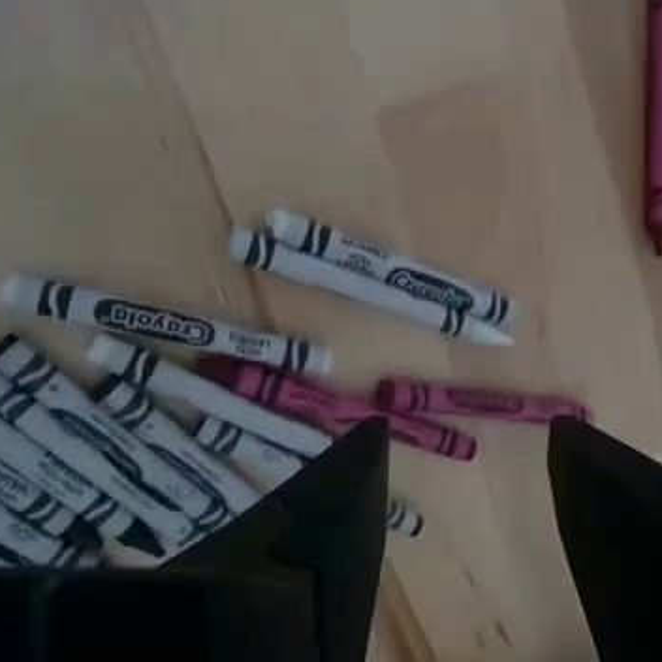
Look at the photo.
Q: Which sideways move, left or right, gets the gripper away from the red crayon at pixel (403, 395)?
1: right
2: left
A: 1
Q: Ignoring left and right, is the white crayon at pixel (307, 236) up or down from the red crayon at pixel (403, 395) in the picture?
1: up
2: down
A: 1
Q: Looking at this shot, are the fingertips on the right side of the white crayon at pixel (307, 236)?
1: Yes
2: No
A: 1
